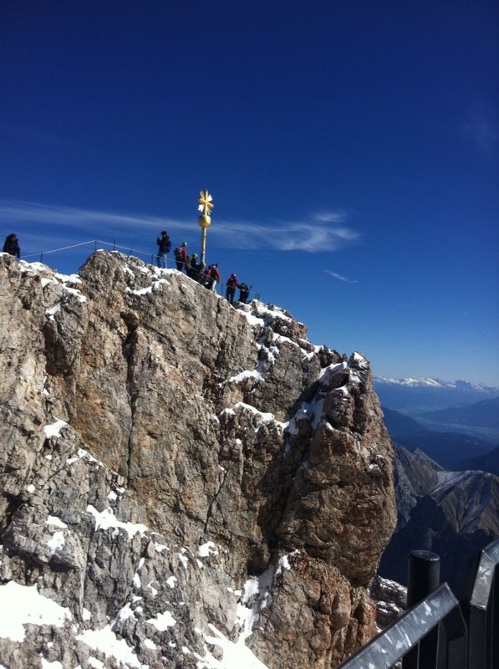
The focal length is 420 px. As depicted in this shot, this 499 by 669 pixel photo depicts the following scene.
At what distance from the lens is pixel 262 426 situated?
29453 millimetres

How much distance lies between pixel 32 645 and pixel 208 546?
36.4 feet

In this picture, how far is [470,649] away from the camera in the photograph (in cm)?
252

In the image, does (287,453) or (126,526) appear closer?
(126,526)

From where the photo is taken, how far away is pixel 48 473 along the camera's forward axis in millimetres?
21594

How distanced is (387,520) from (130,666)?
1811 centimetres

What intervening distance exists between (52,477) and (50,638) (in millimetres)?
6909

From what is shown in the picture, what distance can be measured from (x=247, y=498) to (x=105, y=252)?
1902 centimetres

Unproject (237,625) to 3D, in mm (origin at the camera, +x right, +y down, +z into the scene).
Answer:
(-698, 17369, 25031)

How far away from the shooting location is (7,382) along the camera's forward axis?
21.3 m

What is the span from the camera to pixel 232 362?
30.2 meters

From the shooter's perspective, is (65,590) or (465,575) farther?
(65,590)

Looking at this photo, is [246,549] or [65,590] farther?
[246,549]

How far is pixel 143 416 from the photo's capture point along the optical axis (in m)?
25.7

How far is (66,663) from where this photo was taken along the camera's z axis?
17.9m

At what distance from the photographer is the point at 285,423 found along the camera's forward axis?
99.9 ft

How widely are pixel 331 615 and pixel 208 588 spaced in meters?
8.11

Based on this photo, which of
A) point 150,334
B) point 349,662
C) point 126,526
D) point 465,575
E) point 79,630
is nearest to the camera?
point 349,662

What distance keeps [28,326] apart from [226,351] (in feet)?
41.9

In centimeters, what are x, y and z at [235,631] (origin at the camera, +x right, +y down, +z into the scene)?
(-83, 1745, 2466)

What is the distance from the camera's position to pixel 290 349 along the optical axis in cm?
3192

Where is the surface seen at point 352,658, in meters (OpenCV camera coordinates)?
(0.43, 1.37, 1.77)

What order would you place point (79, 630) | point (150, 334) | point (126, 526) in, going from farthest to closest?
point (150, 334)
point (126, 526)
point (79, 630)
